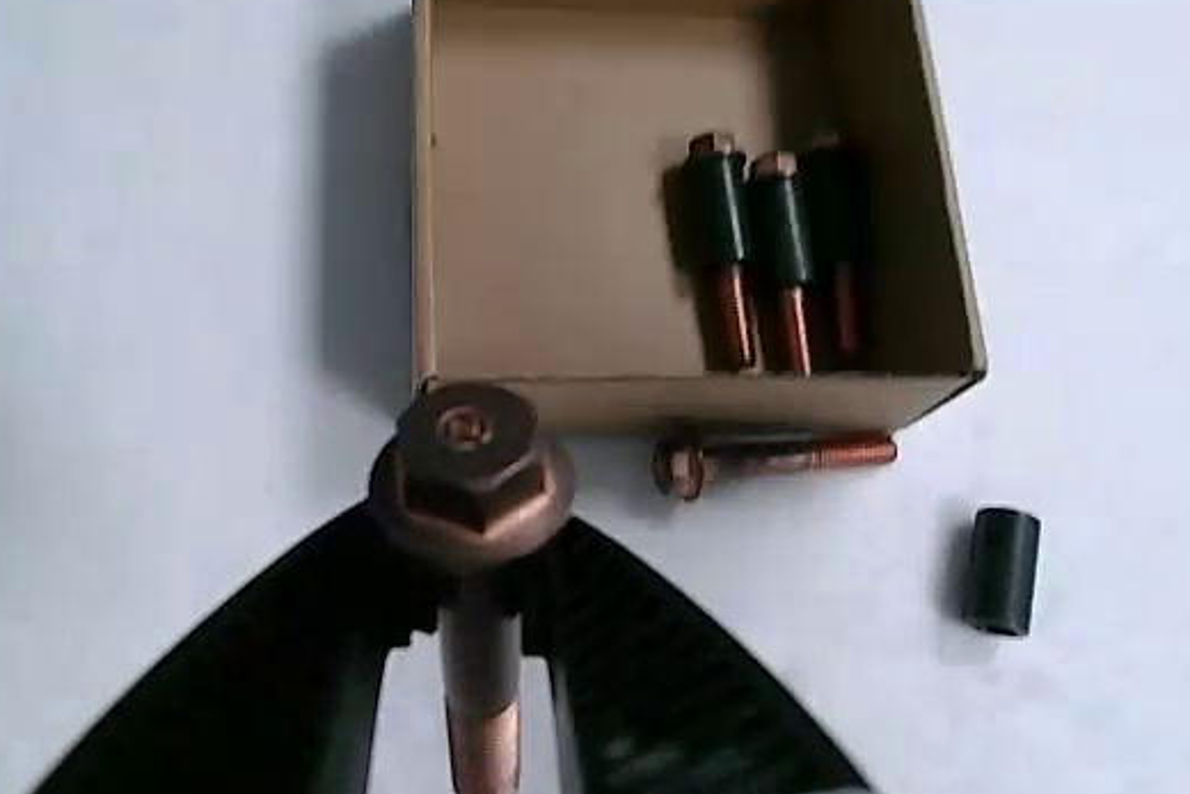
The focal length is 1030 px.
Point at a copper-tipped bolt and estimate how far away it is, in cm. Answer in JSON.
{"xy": [685, 467], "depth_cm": 30.6}
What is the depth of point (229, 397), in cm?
31.2
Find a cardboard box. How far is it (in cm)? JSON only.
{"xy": [593, 28], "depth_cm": 37.1}
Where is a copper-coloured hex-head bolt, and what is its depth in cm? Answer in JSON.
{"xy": [470, 490], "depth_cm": 11.5}
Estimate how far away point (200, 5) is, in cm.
36.0
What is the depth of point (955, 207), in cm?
30.1
